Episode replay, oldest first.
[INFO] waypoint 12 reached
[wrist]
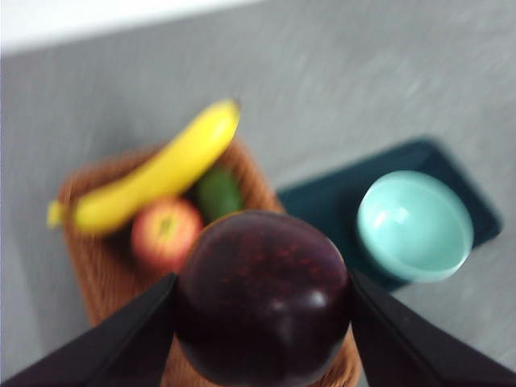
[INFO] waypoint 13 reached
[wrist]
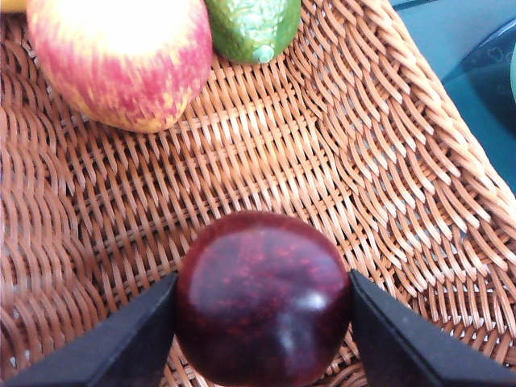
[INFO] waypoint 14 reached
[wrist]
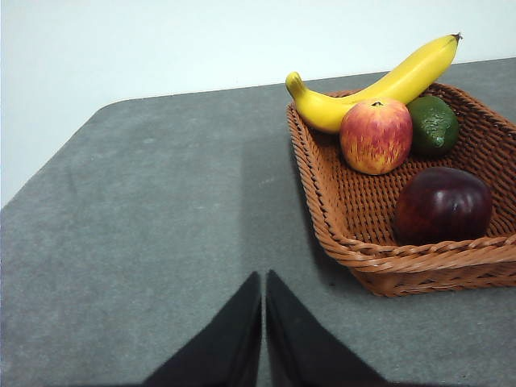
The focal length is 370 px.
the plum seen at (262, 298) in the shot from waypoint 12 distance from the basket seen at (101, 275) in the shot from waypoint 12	29cm
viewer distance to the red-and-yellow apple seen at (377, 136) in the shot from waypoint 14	34cm
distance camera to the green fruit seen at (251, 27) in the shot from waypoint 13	16cm
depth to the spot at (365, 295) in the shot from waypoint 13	10cm
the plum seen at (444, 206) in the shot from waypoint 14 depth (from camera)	24cm
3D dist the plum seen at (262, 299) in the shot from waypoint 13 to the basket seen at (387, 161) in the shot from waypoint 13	10cm
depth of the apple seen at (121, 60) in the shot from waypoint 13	13cm
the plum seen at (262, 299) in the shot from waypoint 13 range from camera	9cm
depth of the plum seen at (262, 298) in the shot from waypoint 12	9cm
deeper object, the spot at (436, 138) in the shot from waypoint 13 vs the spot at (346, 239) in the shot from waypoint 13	the spot at (346, 239) in the shot from waypoint 13
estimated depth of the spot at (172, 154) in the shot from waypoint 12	36cm
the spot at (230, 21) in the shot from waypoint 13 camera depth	16cm
